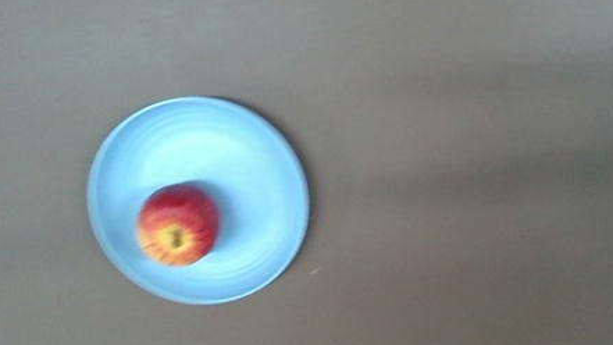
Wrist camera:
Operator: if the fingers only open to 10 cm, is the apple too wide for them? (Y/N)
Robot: N
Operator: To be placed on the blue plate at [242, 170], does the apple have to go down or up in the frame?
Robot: Up
